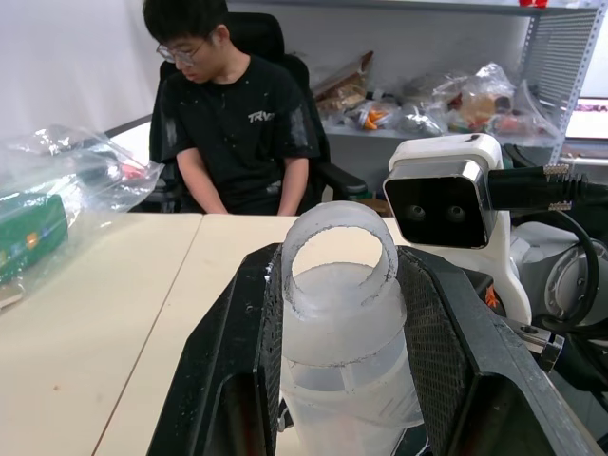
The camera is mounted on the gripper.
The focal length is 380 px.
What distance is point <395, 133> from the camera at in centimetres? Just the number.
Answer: 139.2
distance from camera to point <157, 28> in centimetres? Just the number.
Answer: 86.7
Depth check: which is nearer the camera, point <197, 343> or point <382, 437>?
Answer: point <197, 343>
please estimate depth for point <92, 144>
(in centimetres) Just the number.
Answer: 59.2
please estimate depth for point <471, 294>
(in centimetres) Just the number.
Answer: 7.2
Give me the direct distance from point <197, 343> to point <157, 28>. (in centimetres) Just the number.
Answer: 99.4
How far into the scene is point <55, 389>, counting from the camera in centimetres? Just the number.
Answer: 32.1
